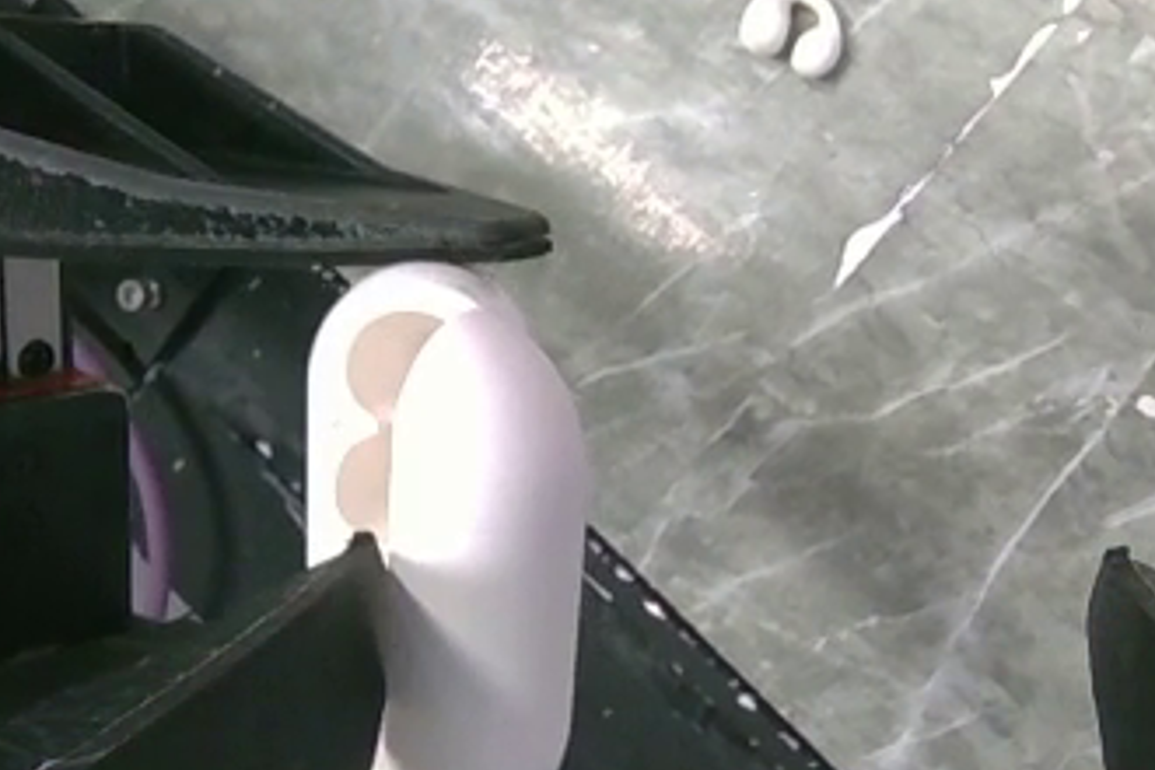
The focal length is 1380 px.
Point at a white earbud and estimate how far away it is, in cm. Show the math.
Pixel: (768, 22)
Endpoints: (747, 4), (845, 49)
Size in the image = √((845 − 747)² + (49 − 4)²) = 108 px
Actual size ≈ 3.0 cm
Depth = focal length × actual size / size in the image = 1380 × 3.0 / 108 = 38.3 cm
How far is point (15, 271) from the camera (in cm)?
20.1
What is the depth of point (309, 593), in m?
0.130
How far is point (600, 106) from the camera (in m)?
0.395
